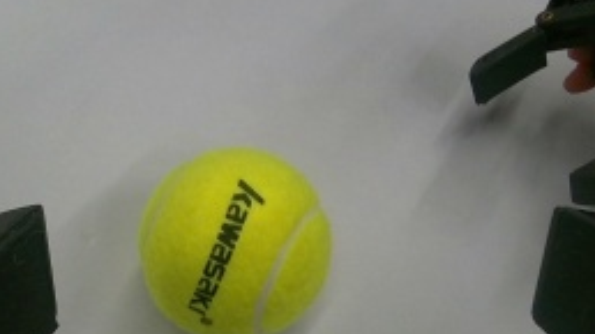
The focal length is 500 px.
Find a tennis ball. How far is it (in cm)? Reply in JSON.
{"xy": [234, 236], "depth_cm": 14.4}
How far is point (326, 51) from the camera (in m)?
0.288
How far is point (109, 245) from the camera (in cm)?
20.1
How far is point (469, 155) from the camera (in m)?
0.275
